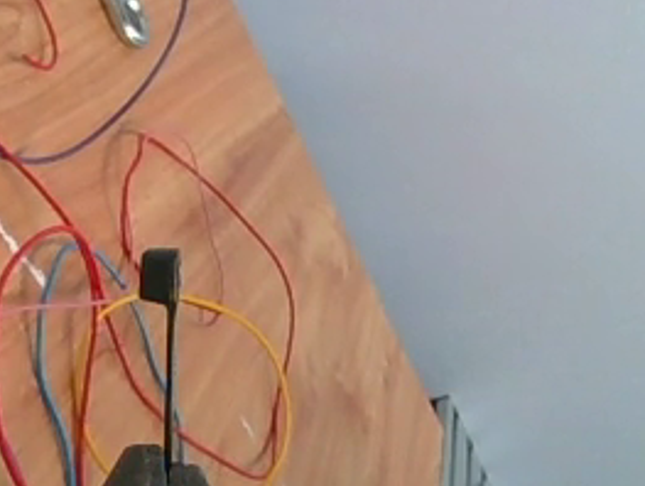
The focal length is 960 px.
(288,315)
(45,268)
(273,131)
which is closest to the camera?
(45,268)

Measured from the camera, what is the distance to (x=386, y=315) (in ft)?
2.24

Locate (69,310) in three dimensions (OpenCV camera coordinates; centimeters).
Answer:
(-8.0, 2.1, 29.7)

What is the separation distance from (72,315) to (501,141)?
46.3 centimetres

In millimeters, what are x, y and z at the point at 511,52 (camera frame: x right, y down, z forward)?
(123, -124, 686)

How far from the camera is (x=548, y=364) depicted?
29.83 inches

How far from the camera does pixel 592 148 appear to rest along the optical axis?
0.70m

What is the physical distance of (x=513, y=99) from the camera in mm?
695

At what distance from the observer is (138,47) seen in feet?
1.43

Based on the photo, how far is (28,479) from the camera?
0.24 metres

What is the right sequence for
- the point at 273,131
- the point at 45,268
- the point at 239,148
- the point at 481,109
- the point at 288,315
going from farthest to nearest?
the point at 481,109 > the point at 273,131 > the point at 239,148 > the point at 288,315 > the point at 45,268

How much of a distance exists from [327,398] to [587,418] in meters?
0.34

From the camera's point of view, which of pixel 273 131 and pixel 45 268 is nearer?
pixel 45 268

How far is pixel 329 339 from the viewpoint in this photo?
539 mm

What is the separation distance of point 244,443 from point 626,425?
47.0 centimetres

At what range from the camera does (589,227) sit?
71.8cm

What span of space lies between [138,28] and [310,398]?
0.634 feet

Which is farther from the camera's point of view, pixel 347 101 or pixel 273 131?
pixel 347 101

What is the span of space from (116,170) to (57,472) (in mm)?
147

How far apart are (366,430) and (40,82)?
0.933 feet

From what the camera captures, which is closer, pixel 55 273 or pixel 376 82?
pixel 55 273

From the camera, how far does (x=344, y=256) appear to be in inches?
25.28

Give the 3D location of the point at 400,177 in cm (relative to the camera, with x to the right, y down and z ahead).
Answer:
(5.4, -4.5, 72.1)
